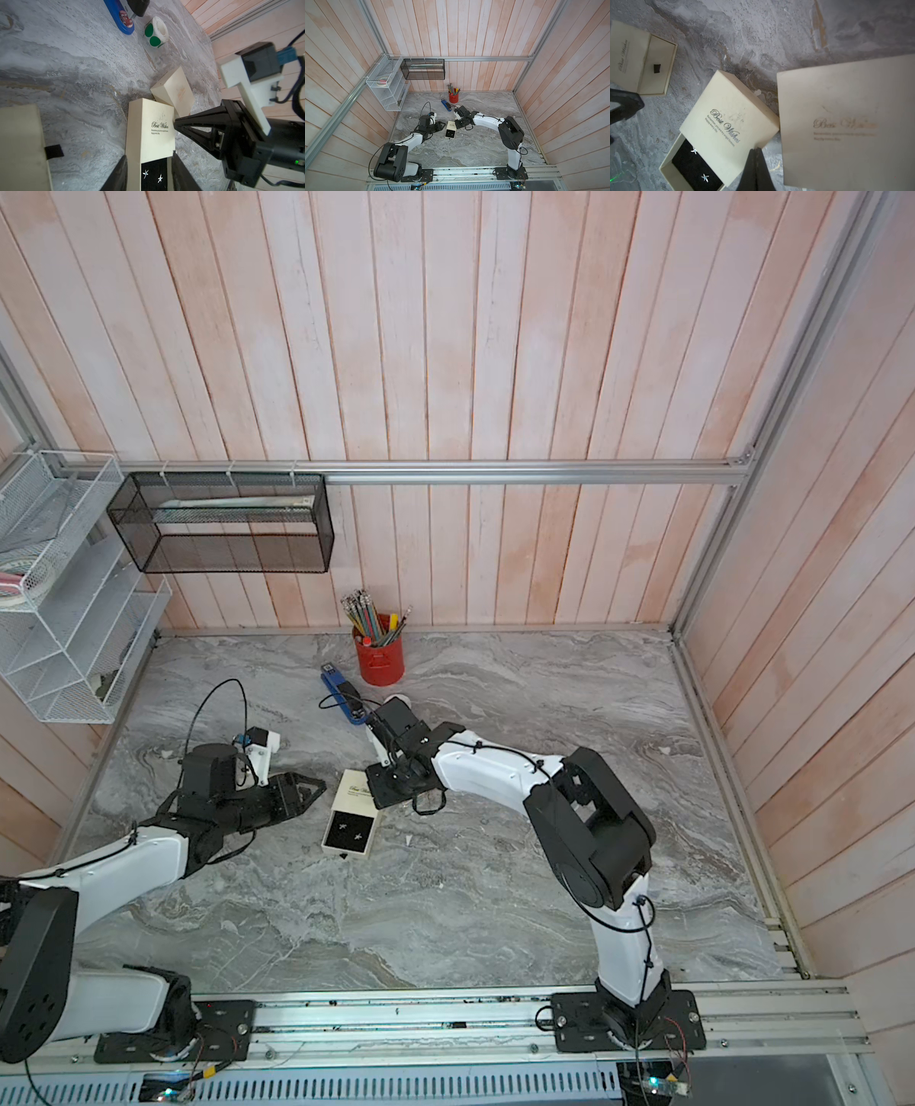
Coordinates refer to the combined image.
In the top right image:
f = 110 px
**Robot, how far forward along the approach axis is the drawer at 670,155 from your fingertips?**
4.0 cm

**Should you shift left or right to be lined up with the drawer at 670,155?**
left

